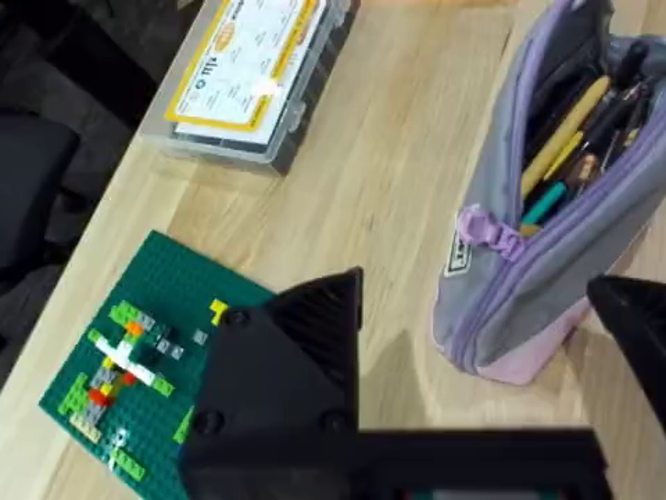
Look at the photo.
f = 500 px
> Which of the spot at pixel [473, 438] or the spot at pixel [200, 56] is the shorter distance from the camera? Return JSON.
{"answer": "spot at pixel [473, 438]"}
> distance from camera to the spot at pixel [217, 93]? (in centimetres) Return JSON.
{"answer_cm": 42.1}
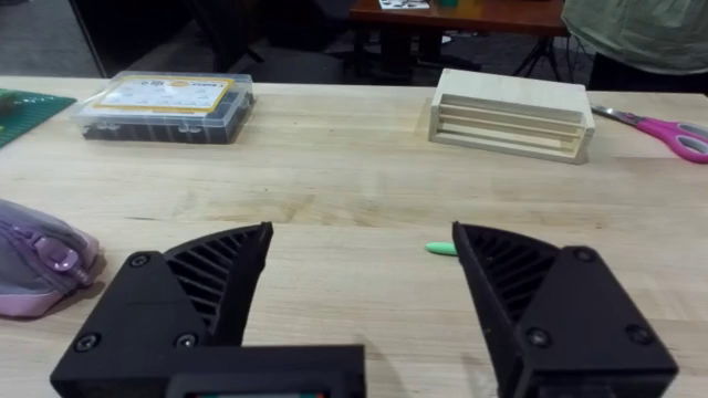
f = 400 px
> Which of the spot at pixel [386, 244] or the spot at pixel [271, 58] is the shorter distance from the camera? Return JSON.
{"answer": "spot at pixel [386, 244]"}
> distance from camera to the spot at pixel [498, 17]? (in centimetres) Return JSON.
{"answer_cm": 130.4}
